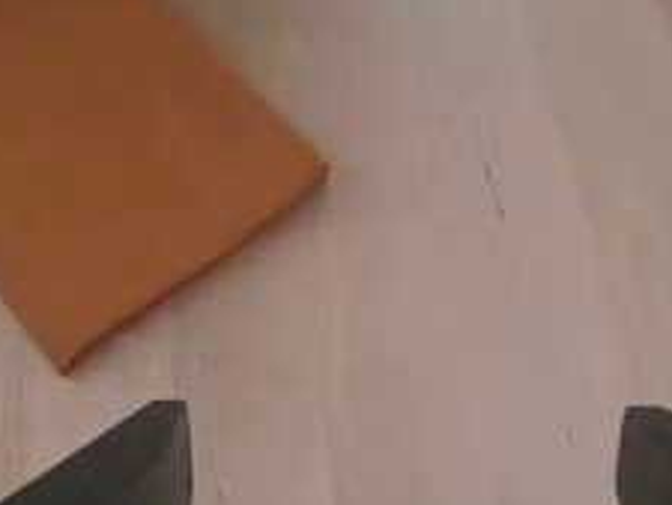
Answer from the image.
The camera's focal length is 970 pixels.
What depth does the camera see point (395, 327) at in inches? 12 in
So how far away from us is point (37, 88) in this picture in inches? 14 in
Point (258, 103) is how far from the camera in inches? 14 in
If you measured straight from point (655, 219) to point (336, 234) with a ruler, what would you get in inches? 4 in
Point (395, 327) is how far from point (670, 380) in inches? 3 in
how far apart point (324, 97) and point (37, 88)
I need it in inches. 4 in
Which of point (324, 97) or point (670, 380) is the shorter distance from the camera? point (670, 380)
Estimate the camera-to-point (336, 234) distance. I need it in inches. 13 in
